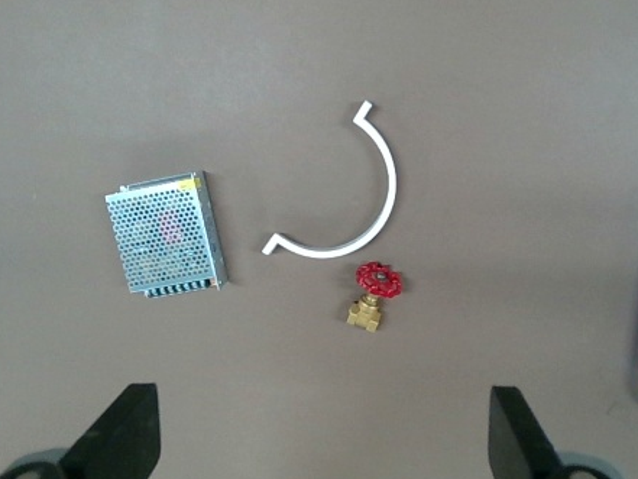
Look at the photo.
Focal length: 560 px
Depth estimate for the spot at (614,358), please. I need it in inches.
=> 24.6 inches
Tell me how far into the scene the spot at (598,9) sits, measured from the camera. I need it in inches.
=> 21.7 inches
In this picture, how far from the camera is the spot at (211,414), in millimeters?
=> 690 millimeters
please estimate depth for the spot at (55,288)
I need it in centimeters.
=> 67.7 centimeters
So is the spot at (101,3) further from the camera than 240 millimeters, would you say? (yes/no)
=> yes
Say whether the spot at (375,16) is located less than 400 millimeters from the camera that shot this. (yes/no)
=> no
